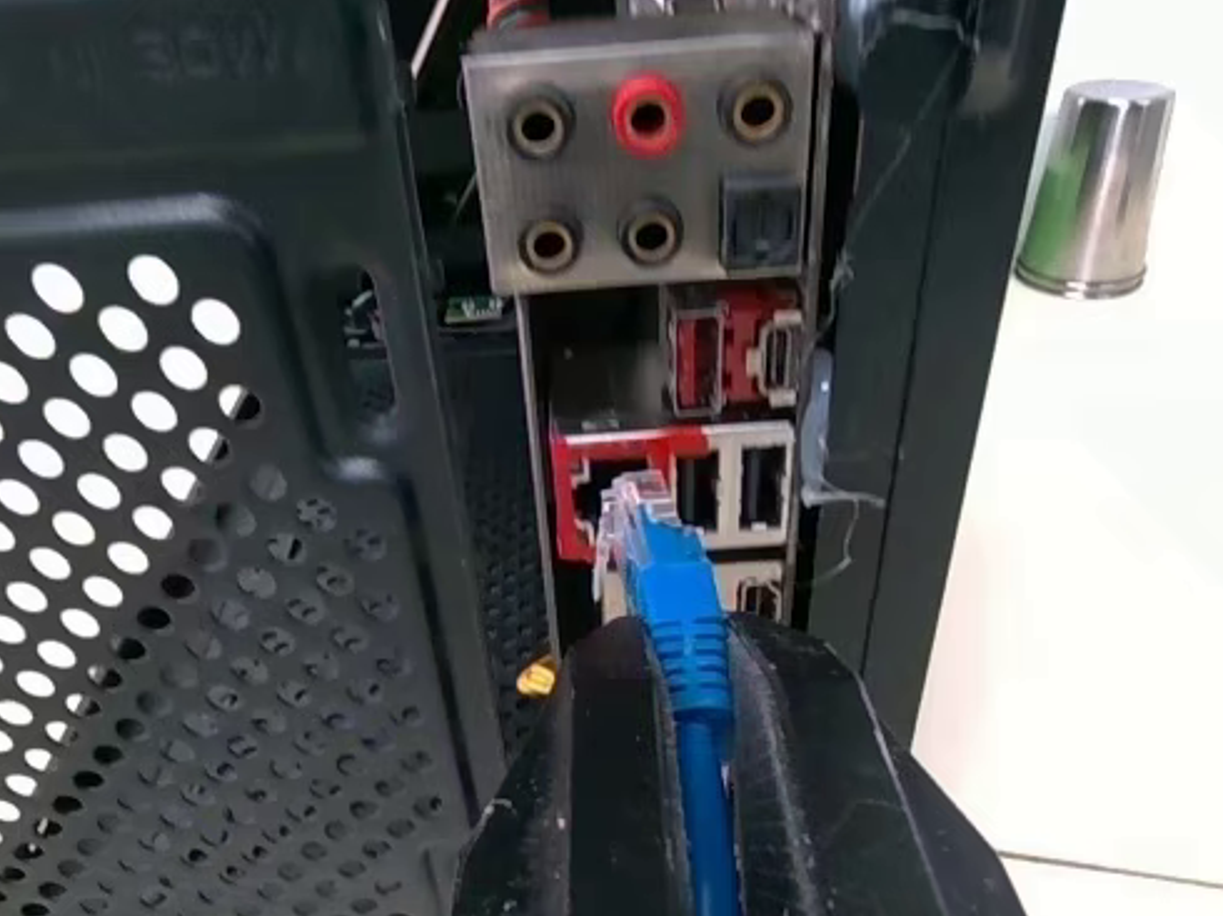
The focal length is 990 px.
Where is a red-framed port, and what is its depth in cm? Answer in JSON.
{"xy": [605, 490], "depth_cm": 13.5}
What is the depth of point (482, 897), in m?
0.065
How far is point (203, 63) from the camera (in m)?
0.096
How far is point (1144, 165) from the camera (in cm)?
42.8
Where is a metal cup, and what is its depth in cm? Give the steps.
Pixel: (1096, 185)
Edges: (1075, 298), (1111, 82)
Apparent span = sqrt((1111 - 1075)^2 + (298 - 82)^2) = 219 px
Physical span: about 9.3 cm
Depth = focal length * physical span / apparent span = 990 * 9.3 / 219 = 42.0 cm
